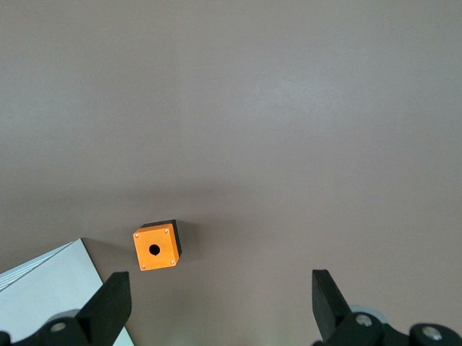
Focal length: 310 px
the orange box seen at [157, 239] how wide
8.4 cm.
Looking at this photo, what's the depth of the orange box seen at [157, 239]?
59.5 cm.
